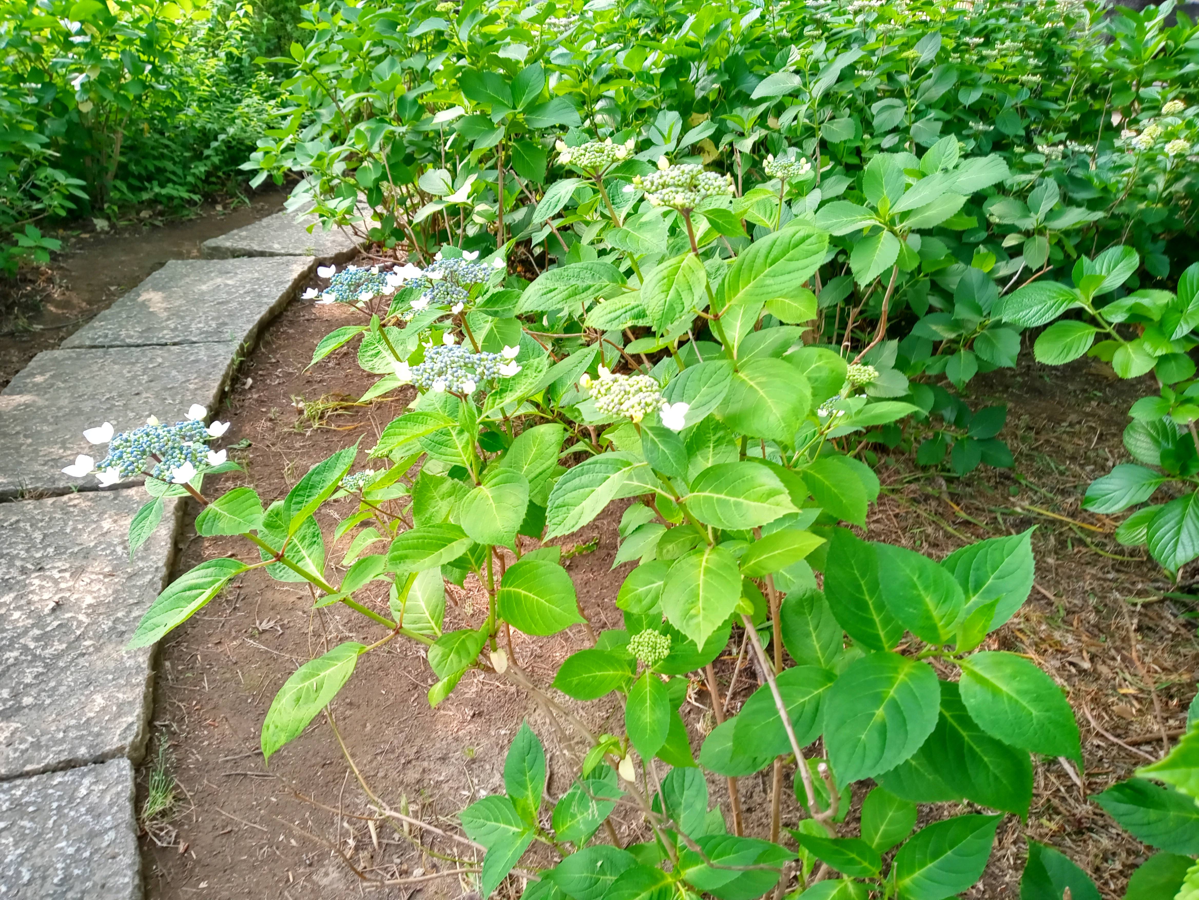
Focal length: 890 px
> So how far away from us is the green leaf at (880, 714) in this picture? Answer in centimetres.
~69.5 cm
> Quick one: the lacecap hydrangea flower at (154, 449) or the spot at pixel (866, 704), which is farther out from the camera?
the lacecap hydrangea flower at (154, 449)
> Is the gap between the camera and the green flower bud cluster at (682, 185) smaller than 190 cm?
yes
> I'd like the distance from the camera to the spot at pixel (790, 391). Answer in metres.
~0.809 m
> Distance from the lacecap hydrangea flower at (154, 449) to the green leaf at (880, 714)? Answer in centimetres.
~73.5 cm
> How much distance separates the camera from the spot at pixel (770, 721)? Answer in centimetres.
~83.7 cm
